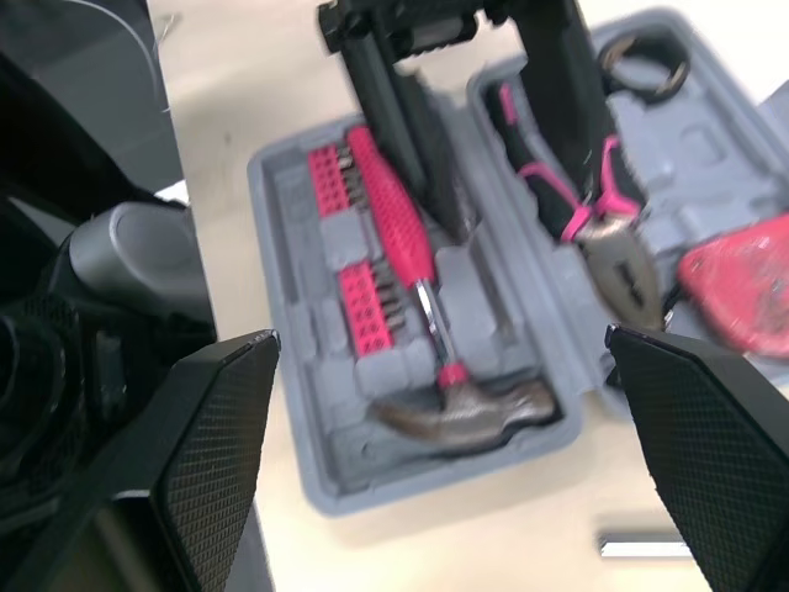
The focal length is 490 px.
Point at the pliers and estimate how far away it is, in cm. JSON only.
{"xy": [598, 222], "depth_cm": 22.6}
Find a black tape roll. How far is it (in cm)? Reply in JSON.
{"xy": [656, 43], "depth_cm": 26.2}
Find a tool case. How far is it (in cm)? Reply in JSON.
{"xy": [708, 157], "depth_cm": 23.4}
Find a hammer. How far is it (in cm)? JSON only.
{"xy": [475, 419], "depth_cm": 20.5}
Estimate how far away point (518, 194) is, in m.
0.240
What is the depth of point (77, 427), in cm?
27.6
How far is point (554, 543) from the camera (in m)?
0.193
